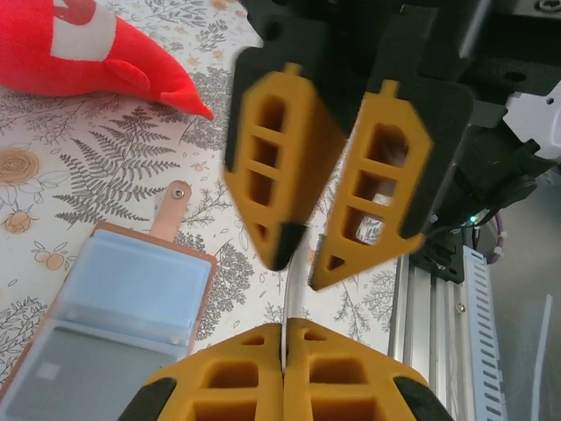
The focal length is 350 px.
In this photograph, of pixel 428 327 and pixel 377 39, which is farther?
pixel 428 327

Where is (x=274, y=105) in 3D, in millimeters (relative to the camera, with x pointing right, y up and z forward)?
(-1, 32, 105)

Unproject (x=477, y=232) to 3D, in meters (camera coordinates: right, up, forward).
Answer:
(0.277, -0.031, 0.474)

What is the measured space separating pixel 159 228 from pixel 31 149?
134mm

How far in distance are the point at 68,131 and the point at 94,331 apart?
198 mm

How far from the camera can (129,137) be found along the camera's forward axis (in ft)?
1.146

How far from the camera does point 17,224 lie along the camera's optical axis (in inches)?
10.44

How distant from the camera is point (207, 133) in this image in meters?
0.392

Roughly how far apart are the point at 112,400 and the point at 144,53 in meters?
0.303

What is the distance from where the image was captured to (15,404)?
203 mm

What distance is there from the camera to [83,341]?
9.08 inches

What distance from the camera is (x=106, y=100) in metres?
0.365

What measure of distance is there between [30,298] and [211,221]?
15.2cm

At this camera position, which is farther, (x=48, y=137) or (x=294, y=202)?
(x=48, y=137)

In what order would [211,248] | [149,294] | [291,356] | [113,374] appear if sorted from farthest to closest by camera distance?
1. [211,248]
2. [149,294]
3. [113,374]
4. [291,356]

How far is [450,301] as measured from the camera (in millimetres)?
384

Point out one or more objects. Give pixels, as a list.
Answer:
- thin card [287, 298]

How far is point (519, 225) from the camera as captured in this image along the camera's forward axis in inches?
20.74
